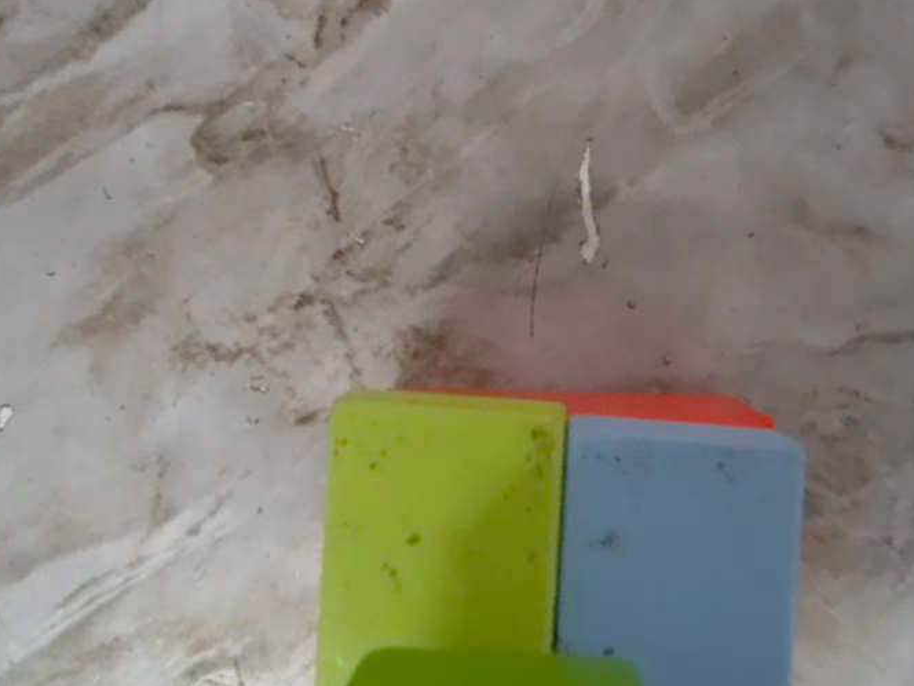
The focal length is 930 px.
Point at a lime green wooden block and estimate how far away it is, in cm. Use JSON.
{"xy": [443, 469], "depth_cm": 11.6}
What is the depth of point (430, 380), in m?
0.161
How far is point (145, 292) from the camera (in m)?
0.166
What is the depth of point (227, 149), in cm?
16.5
